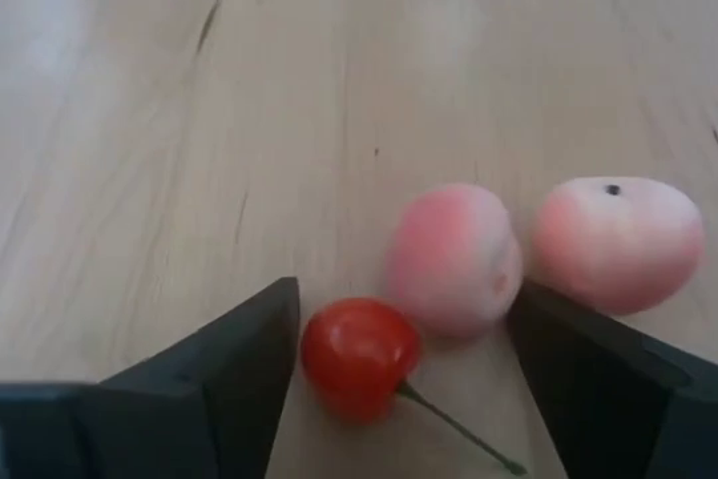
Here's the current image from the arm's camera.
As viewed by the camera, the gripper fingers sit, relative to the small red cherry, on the right.
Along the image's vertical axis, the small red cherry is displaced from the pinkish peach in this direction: down.
